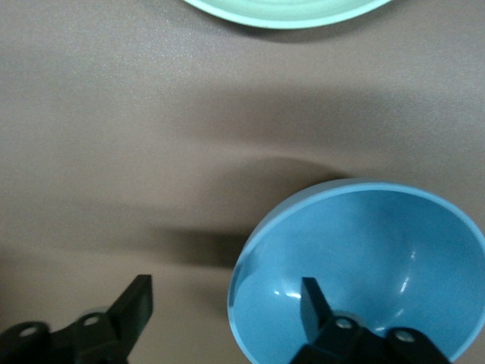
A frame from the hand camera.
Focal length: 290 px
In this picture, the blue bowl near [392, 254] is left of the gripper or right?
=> right
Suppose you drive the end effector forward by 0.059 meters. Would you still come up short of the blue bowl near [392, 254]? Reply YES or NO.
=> NO
